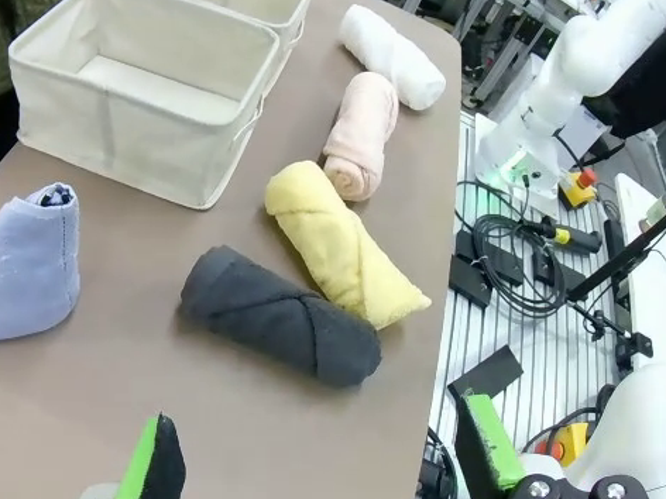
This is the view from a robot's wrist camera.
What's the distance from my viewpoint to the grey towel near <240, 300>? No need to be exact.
48 centimetres
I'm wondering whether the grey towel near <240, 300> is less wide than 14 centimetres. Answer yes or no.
yes
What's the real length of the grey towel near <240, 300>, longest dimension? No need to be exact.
21 centimetres
